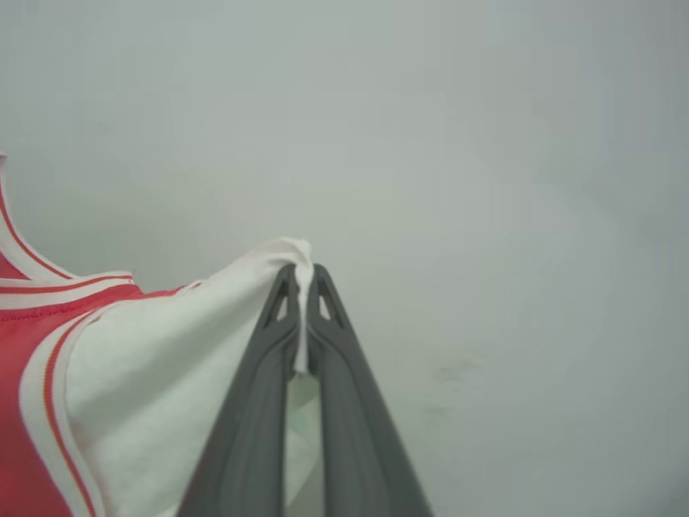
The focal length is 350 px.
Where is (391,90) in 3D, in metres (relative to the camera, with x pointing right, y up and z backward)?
(0.066, 0.241, -0.509)

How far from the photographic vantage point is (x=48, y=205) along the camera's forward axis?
60.3 centimetres

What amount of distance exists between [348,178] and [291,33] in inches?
8.81

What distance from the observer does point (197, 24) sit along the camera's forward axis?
492mm

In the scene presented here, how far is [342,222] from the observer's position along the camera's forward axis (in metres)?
0.576

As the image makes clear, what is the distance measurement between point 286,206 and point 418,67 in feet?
0.918

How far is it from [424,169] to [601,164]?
241 millimetres

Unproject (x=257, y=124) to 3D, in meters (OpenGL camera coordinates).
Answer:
(-0.137, 0.211, -0.533)

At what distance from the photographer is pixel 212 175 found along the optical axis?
1.849ft

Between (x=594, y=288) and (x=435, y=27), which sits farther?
(x=594, y=288)

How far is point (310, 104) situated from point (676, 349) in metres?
0.707

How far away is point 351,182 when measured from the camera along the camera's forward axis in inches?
21.80

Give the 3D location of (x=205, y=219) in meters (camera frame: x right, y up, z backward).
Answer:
(-0.245, 0.070, -0.590)

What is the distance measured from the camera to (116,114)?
0.540 meters

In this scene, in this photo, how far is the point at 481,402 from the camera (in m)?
0.673

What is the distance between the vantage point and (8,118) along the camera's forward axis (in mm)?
553

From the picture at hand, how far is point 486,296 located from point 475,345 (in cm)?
9.3

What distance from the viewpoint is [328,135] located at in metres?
0.533

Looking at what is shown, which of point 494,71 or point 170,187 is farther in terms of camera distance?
point 170,187

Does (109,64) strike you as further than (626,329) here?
No

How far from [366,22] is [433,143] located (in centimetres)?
19.3
